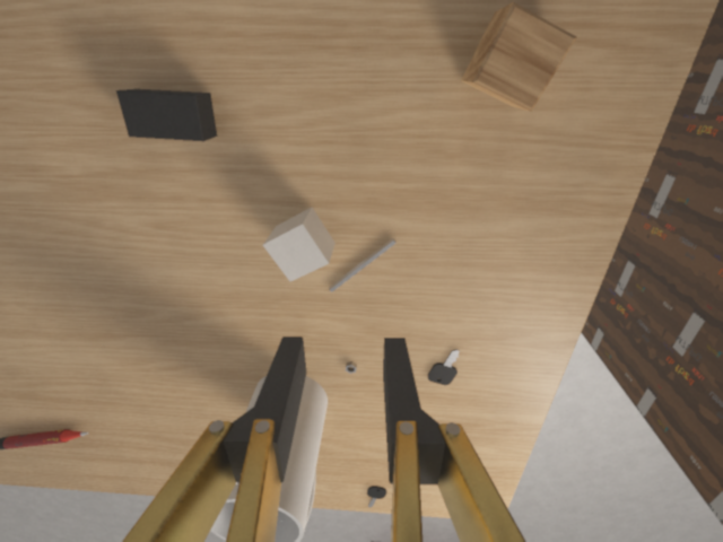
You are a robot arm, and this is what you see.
### Between the block located at (x=301, y=245) and the nut located at (x=350, y=365), which is at greater depth? Answer in JSON.
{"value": "nut"}

### Can you measure the point at (x=7, y=264) to the key located at (x=444, y=369) in inches? Answer in JSON.
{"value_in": 15.0}

### Estimate, in the real 3D scene, the distance from the point at (x=568, y=303) to the point at (x=451, y=78). Answer in inches. Answer in JSON.
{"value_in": 7.4}

### Need depth of the cube located at (x=517, y=57) from the camera. Answer in inches. Answer in JSON.
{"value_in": 6.5}

